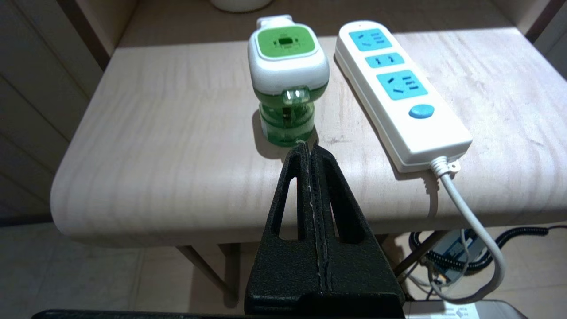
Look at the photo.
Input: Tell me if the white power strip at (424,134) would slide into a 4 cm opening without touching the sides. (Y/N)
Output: N.
